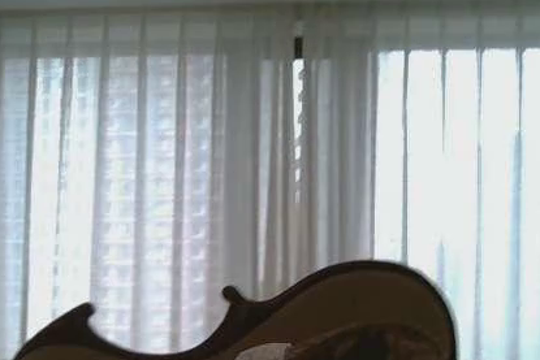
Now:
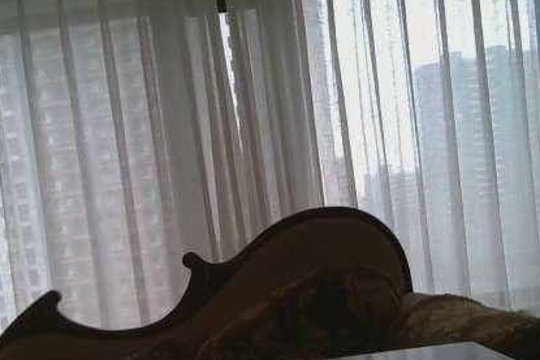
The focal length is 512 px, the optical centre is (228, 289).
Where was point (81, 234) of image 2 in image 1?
[126, 260]
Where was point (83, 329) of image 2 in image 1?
[110, 346]
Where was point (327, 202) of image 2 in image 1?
[377, 255]
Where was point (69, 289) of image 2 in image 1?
[106, 311]
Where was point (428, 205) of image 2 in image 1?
[483, 276]
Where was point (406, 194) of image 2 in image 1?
[462, 261]
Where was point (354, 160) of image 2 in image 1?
[411, 219]
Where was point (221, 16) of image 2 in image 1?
[296, 64]
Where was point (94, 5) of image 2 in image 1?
[175, 39]
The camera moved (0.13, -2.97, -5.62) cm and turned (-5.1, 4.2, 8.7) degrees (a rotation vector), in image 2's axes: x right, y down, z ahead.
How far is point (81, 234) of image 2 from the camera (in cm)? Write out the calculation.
Same point in image 1: (126, 260)
Lens distortion: small
With the camera's turn undone = (126, 260) rotated by (5.1, -4.2, -8.7) degrees = (79, 232)
Disparity in x = 79 - 81 = -2 px, too small to triangulate
Depth by eye ~ 251.6 cm
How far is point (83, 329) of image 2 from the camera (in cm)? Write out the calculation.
Same point in image 1: (110, 346)
Lens distortion: small
With the camera's turn undone = (110, 346) rotated by (5.1, -4.2, -8.7) degrees = (78, 321)
Disparity in y = 321 - 329 = -8 px, too small to triangulate
Depth by eye ~ 195.2 cm
